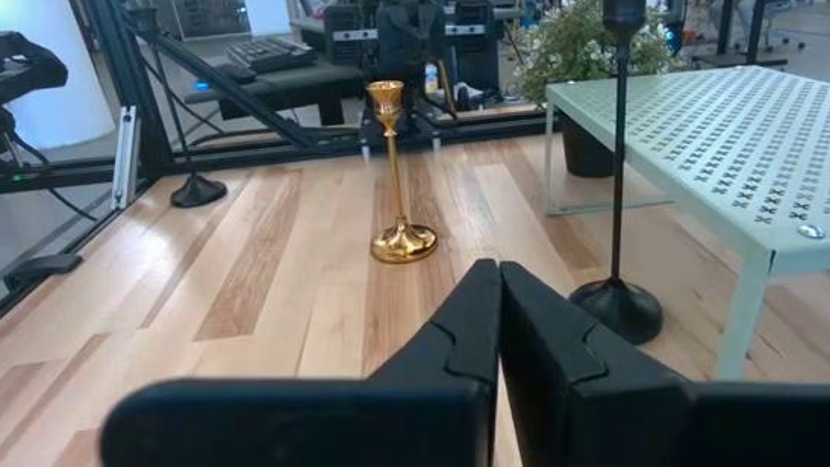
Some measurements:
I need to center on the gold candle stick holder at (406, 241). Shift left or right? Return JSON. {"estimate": "left"}
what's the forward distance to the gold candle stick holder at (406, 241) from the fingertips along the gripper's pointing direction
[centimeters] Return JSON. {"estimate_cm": 33.2}
